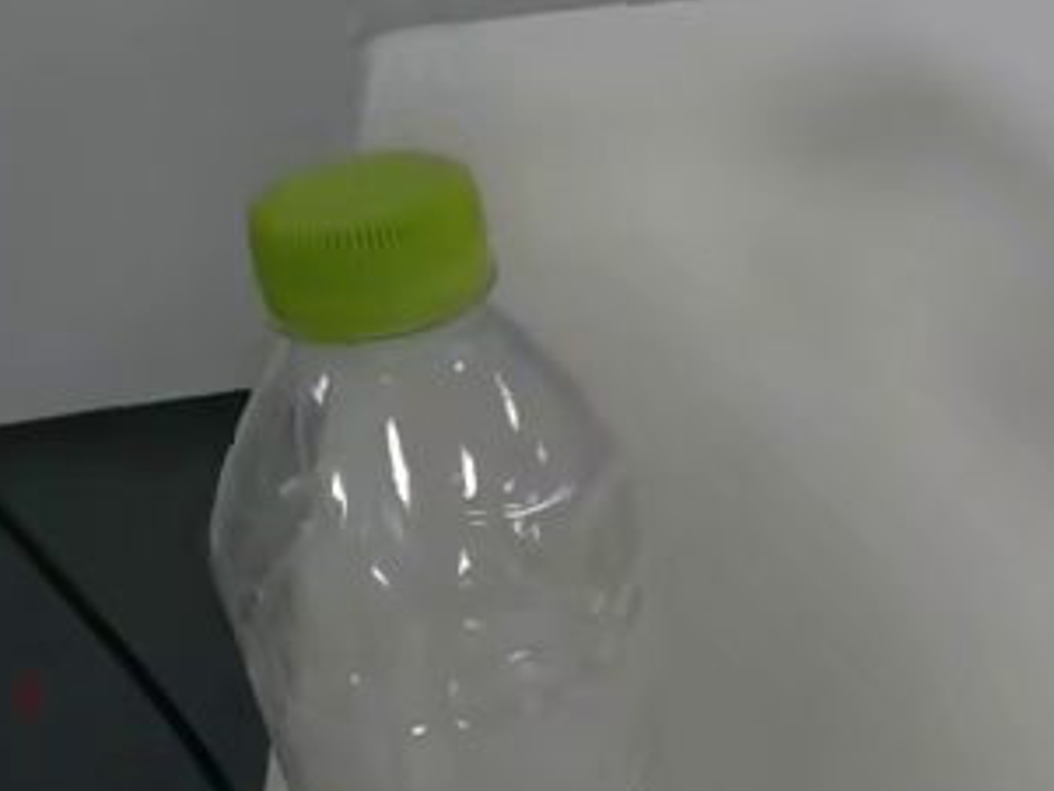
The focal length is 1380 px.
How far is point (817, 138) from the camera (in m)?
0.743
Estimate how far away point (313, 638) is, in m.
0.192
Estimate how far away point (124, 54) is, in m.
1.687
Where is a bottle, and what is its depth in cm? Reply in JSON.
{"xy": [432, 582], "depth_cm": 18.8}
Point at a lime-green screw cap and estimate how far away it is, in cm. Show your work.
Location: (379, 243)
Opposite edges: (257, 265), (485, 227)
Apparent size = √((485 − 257)² + (265 − 227)²) = 231 px
Actual size ≈ 3.0 cm
Depth = focal length × actual size ÷ apparent size = 1380 × 3.0 ÷ 231 = 17.9 cm
